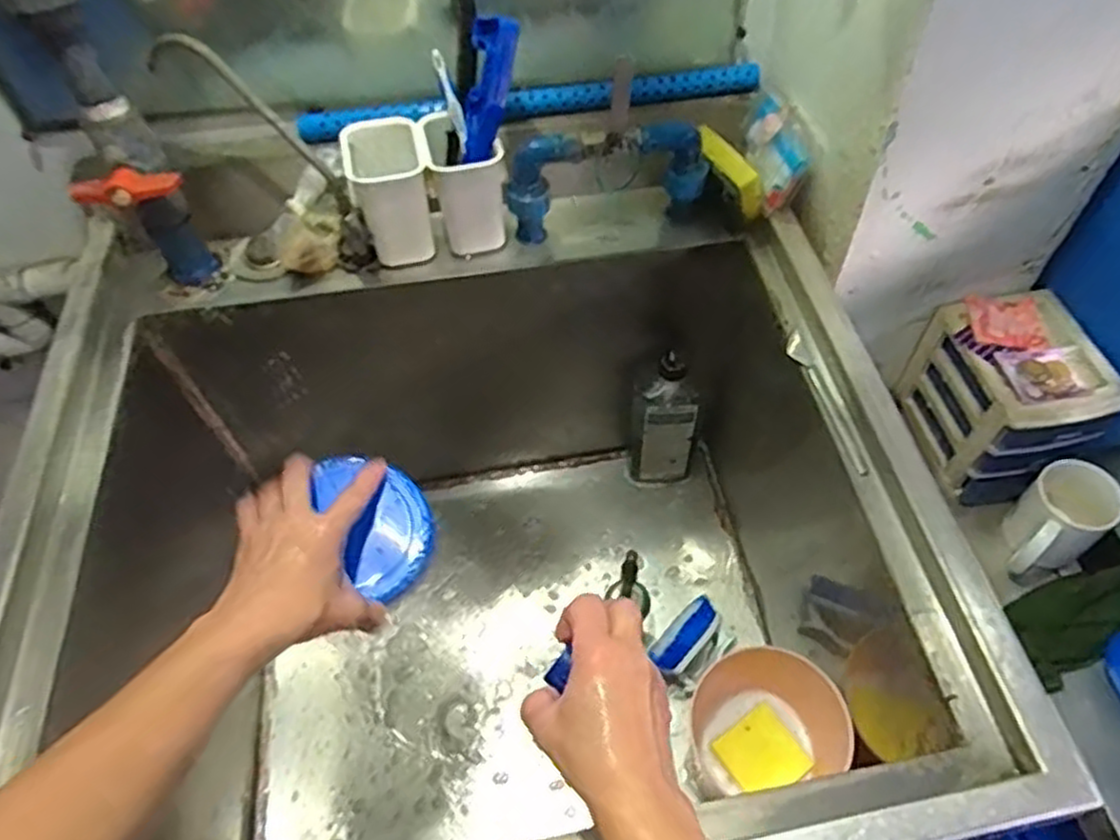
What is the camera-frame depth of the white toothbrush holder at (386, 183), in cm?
73.1
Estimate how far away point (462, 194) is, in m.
0.71
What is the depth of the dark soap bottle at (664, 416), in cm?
96.0
